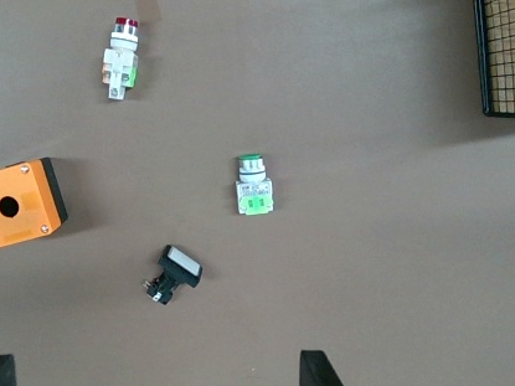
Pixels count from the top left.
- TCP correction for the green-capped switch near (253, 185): 7.7 centimeters right, then 2.7 centimeters up.
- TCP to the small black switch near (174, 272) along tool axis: 35.4 centimeters.
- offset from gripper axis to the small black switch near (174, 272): 0.9 centimeters left, then 6.8 centimeters down.
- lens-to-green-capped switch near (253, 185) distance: 51.8 centimeters.
